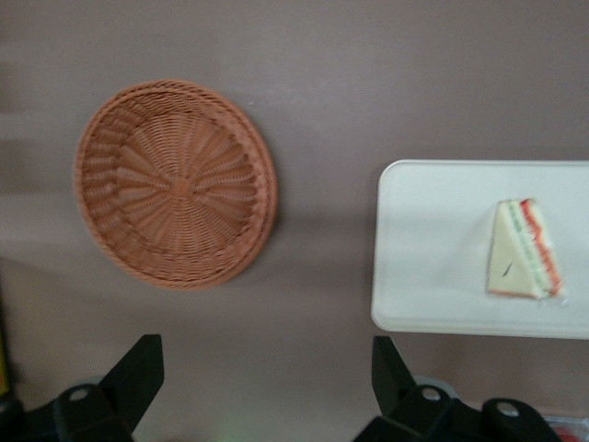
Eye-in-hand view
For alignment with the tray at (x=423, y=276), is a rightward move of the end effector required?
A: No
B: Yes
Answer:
B
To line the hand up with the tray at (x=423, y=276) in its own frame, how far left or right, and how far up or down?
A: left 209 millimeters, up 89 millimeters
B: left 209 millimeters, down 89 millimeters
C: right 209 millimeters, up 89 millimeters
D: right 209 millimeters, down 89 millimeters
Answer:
D
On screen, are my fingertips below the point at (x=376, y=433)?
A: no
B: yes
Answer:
A
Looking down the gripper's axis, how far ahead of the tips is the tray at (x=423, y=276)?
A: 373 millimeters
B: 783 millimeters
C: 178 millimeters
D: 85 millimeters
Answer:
A
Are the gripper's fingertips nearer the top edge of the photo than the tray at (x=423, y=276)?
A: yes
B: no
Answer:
B
